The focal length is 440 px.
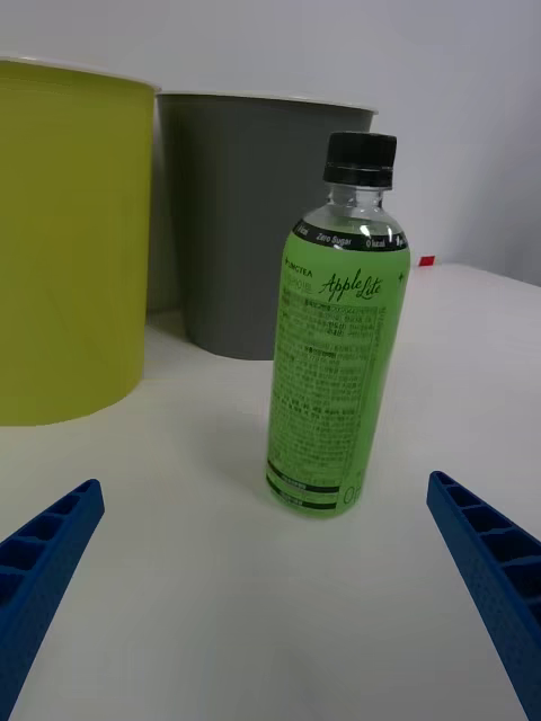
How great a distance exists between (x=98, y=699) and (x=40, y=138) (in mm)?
268

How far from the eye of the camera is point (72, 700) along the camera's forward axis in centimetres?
17.0

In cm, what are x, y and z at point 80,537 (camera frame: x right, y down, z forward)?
(-6.0, 5.6, 14.0)

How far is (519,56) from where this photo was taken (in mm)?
685

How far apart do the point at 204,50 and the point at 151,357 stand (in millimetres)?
324

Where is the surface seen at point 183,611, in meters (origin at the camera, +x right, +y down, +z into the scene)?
(-0.040, 0.116, 0.204)

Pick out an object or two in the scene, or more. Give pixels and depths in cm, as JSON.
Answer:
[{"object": "gray bin", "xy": [247, 220], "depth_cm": 37.5}, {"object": "light green bin", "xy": [69, 242], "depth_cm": 27.6}, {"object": "small green PET bottle", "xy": [336, 337], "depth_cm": 20.9}]

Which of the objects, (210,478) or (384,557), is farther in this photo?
(210,478)

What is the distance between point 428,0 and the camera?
57.1 centimetres

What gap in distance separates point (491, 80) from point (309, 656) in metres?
0.819

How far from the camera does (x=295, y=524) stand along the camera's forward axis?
0.257 m

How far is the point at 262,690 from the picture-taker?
0.177m

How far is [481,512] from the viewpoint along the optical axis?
0.133 m

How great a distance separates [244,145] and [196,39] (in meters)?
0.200

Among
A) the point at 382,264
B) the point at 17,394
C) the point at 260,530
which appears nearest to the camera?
the point at 382,264

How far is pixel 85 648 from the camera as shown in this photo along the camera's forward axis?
0.187m

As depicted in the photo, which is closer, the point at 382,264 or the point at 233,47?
the point at 382,264

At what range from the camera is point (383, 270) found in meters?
0.196
